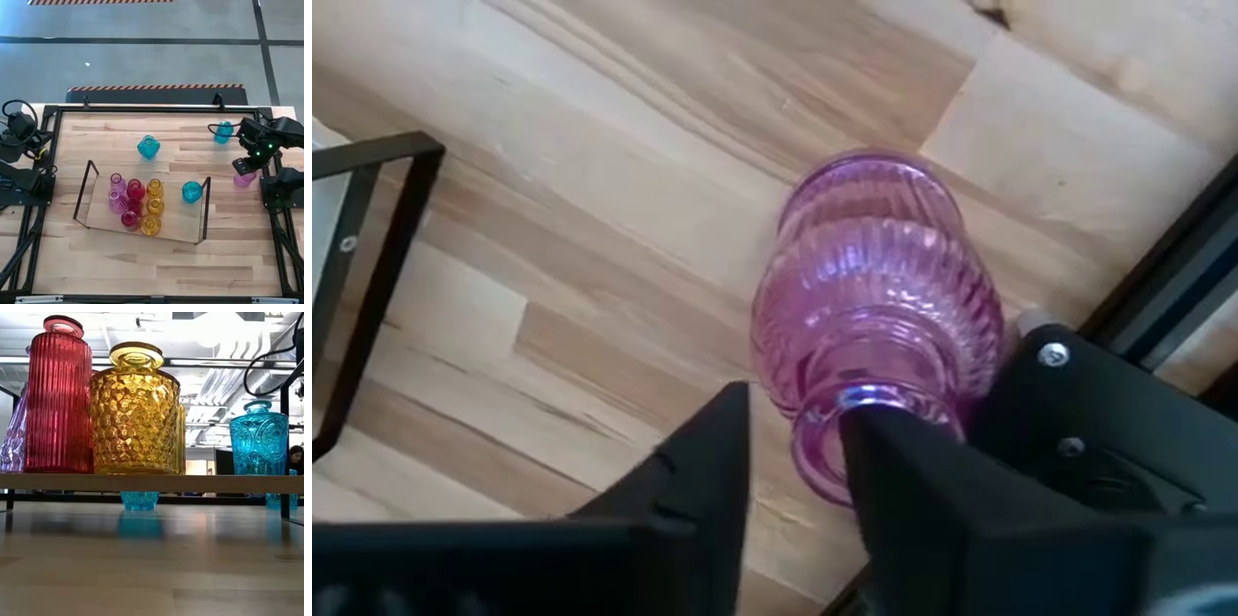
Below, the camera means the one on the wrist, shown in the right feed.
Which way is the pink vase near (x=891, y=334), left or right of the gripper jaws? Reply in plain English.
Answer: The pink vase near (x=891, y=334)? right.
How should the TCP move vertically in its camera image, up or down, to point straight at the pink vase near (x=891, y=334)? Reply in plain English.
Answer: The gripper should go up.
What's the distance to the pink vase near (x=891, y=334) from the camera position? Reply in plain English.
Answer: Roughly 10.2 centimetres.
